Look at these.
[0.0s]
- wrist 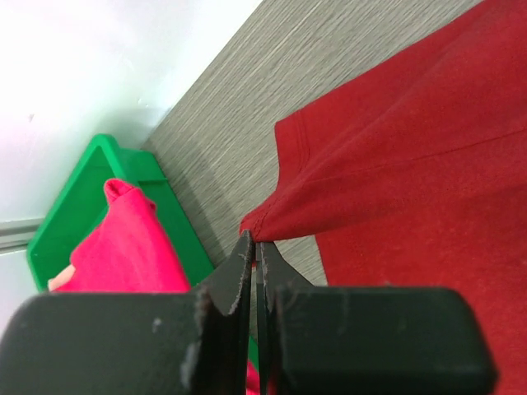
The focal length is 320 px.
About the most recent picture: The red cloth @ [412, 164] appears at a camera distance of 21.0 cm.
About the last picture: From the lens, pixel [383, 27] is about 21.9 cm away.
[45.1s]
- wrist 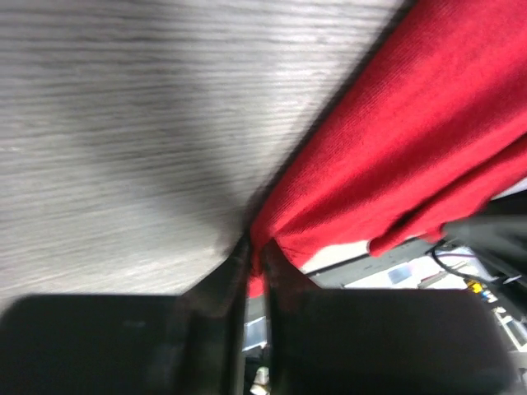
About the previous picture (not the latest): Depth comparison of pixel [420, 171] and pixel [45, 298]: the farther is pixel [420, 171].
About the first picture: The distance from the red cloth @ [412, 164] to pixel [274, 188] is 11.2 cm.
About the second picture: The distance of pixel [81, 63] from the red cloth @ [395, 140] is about 9.8 cm.
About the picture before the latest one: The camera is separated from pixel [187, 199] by 33.5 cm.
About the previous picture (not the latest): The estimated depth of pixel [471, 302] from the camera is 20.1 cm.
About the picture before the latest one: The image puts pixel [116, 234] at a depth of 27.2 cm.
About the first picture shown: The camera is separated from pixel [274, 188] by 27.8 cm.
